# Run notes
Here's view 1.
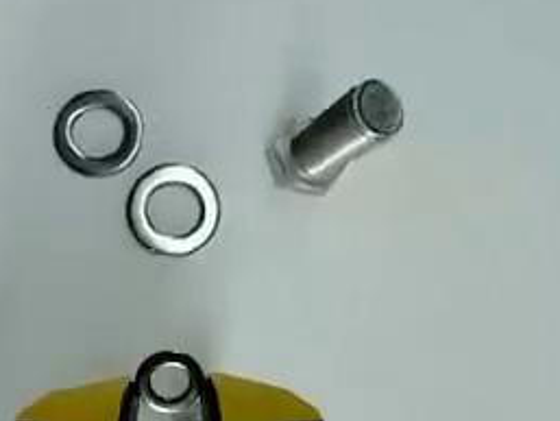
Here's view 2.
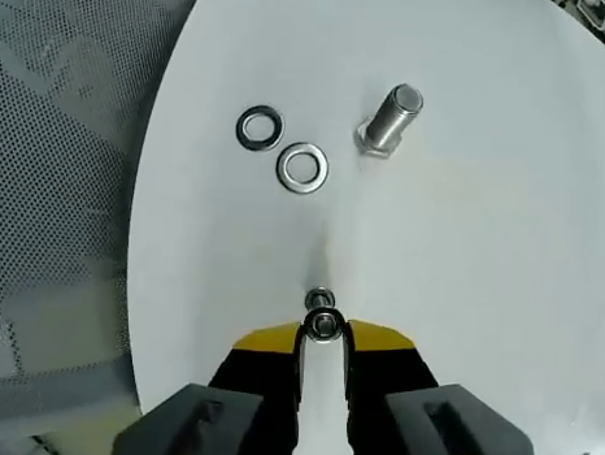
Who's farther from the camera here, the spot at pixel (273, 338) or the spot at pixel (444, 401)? The spot at pixel (273, 338).
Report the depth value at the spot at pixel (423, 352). 0.187 m.
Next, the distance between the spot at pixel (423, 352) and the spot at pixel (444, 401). 0.157 m.
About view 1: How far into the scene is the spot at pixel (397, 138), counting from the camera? 0.220 m.
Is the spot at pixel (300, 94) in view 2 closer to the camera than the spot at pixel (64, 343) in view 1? No.
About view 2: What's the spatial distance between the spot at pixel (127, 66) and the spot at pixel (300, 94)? 0.164 m.
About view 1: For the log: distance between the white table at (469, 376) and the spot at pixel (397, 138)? 0.129 m.
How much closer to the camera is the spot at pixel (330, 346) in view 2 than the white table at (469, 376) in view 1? 0.033 m.
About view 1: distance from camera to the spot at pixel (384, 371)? 0.204 m.
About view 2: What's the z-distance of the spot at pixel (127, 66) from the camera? 0.178 m.
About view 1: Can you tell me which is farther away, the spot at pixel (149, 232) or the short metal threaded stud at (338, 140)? The spot at pixel (149, 232).
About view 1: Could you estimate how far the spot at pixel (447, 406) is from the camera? 0.214 m.
